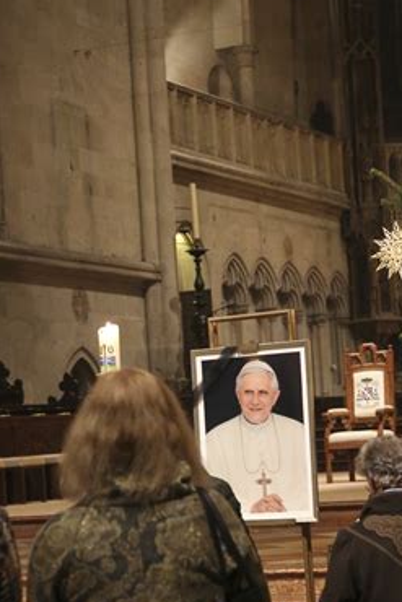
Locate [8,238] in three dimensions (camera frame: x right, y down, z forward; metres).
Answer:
(-2.01, -0.65, 17.99)

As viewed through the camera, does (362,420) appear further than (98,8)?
No

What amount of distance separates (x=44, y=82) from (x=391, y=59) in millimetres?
11550

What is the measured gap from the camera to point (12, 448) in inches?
549

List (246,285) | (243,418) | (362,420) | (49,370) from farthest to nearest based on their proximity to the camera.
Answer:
(246,285)
(49,370)
(362,420)
(243,418)

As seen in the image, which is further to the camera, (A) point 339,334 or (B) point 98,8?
(A) point 339,334

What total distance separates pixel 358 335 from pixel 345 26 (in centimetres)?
483

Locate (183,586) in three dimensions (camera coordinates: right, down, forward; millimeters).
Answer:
(-30, 483, 2876)

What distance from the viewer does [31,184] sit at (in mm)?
18694

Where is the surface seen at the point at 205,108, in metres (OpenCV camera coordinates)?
(0.07, -2.58, 23.16)

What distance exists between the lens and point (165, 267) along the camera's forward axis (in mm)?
20883

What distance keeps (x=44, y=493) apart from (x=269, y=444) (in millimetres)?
8865

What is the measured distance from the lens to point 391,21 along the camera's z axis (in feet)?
97.1

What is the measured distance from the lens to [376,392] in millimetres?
14315

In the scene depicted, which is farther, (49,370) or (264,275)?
(264,275)

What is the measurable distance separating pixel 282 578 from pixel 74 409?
24.9 ft

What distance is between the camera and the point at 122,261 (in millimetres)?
20026

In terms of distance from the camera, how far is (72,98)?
19675mm

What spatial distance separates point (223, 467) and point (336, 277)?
20.3 metres

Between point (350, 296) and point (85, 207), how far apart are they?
7532mm

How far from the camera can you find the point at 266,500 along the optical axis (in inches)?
233

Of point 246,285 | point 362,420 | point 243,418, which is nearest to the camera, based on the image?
point 243,418

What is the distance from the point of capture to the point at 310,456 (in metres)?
5.84
